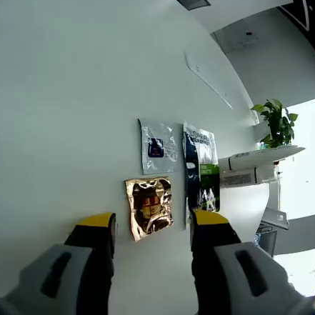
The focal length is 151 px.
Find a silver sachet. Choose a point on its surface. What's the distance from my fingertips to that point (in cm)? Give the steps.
Where the fingertips would meet: pixel (150, 201), depth ~ 12.4 cm
Silver sachet: pixel (158, 146), depth ~ 18.0 cm
Ahead = object depth - fingertip depth = 18.0 - 12.4 = 5.6 cm
Right of the fingertips ~ 0.8 cm
Down from the fingertips ~ -4.8 cm
Straight-line distance = sqrt(ahead**2 + right**2 + down**2) = sqrt(5.6**2 + 0.8**2 + (-4.8)**2) = 7.4 cm
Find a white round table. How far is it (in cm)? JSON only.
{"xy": [30, 114], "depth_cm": 8.9}
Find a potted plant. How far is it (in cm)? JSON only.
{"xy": [272, 111], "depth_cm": 77.2}
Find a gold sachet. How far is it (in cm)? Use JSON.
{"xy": [150, 206], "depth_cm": 15.0}
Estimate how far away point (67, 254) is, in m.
0.051
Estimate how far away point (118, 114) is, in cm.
15.1
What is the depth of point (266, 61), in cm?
181.9
